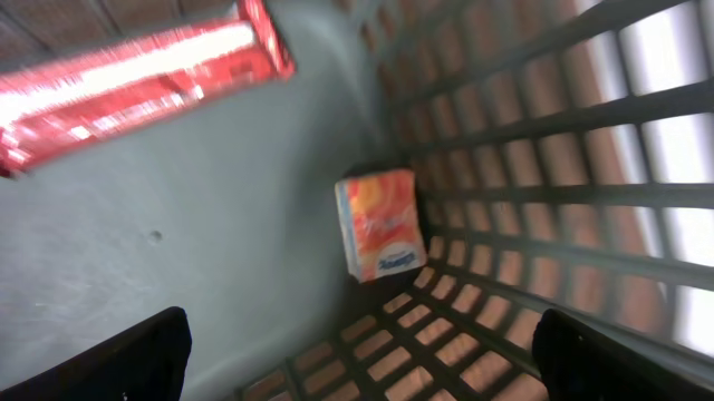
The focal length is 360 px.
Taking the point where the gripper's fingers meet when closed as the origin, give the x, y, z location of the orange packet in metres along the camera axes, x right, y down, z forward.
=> (0.018, -0.016, 0.164)
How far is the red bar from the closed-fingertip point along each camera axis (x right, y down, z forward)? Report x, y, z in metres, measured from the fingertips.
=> (-0.129, -0.105, 0.111)
